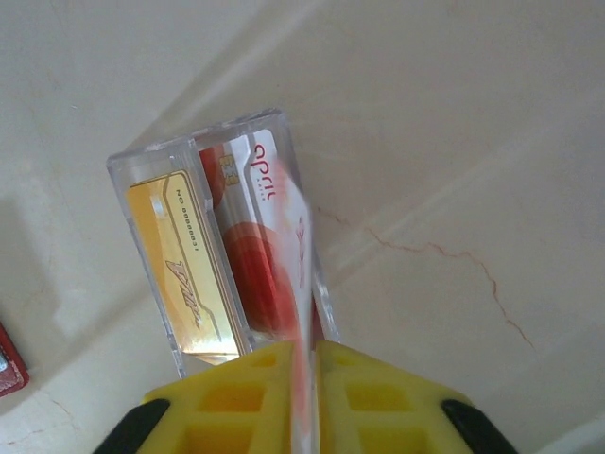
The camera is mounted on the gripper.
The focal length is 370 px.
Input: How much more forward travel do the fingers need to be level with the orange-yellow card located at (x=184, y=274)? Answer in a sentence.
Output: Only counting the approach direction, the orange-yellow card located at (x=184, y=274) is forward of the fingertip plane by 6.2 centimeters.
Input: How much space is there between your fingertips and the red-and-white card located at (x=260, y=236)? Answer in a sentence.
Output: The distance from the fingertips to the red-and-white card located at (x=260, y=236) is 5.9 centimeters.
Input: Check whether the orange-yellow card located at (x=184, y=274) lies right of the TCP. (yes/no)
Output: no
